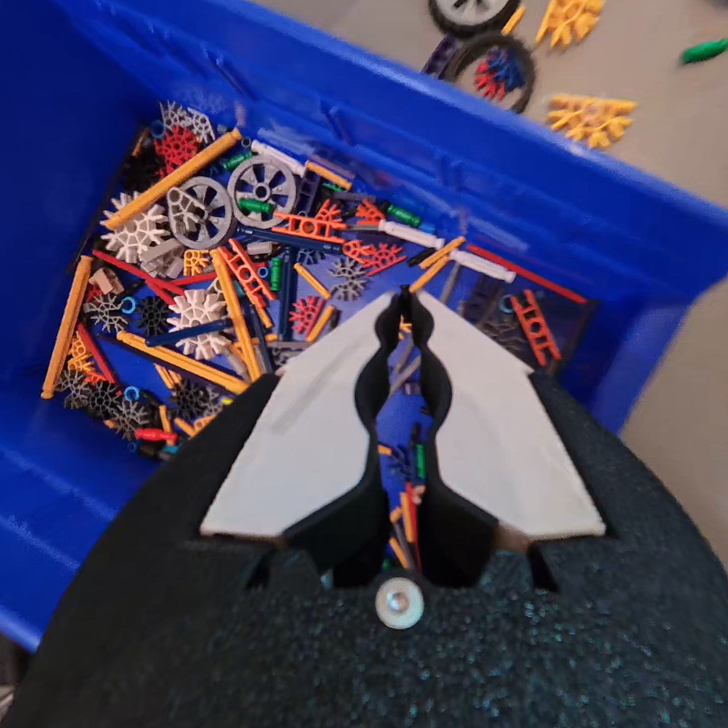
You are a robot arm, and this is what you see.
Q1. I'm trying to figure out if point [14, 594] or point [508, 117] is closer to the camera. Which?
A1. point [508, 117]

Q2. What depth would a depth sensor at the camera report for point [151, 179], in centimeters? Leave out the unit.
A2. 23.3

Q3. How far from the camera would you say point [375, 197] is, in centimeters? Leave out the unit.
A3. 20.5

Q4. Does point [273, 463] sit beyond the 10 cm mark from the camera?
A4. no

